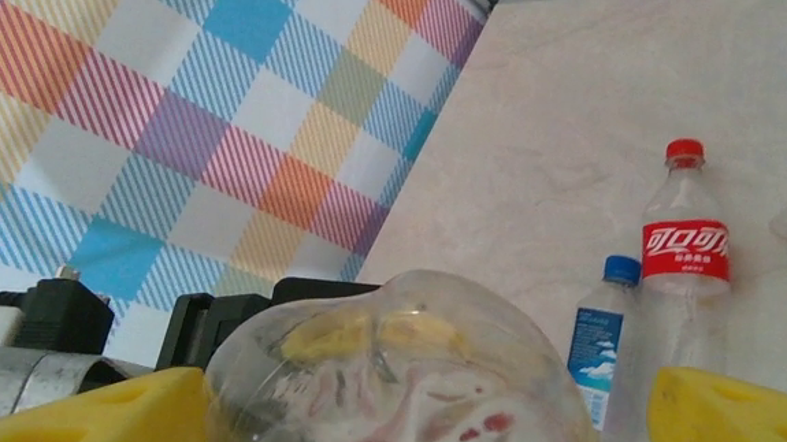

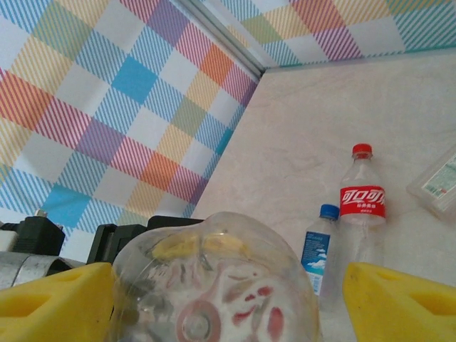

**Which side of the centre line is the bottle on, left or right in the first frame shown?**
right

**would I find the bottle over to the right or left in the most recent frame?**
right

